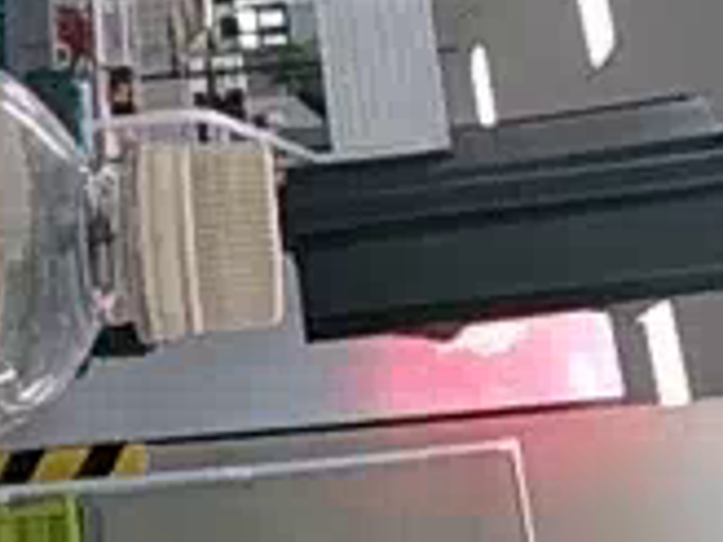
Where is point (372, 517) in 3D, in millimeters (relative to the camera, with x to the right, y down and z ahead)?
(12, 548, 2176)

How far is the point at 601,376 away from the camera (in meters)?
2.307

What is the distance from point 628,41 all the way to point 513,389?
2530 mm

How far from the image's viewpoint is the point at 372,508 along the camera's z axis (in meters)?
2.182

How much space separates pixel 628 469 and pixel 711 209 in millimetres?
805

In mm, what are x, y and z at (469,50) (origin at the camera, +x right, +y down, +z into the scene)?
(707, -1540, 6917)

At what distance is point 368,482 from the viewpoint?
7.212ft

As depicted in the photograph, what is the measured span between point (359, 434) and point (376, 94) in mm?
899

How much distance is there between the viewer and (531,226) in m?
1.597

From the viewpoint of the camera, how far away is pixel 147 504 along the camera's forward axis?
216.8 cm

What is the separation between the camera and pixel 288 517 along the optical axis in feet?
7.118

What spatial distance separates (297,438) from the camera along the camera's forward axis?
225.2 cm

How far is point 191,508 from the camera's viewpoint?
2169 millimetres

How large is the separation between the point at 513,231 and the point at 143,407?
1.056m

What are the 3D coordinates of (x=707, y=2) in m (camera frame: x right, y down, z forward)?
(1.200, -0.963, 3.685)

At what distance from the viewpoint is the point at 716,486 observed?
7.311 ft

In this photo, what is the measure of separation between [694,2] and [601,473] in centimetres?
222.1
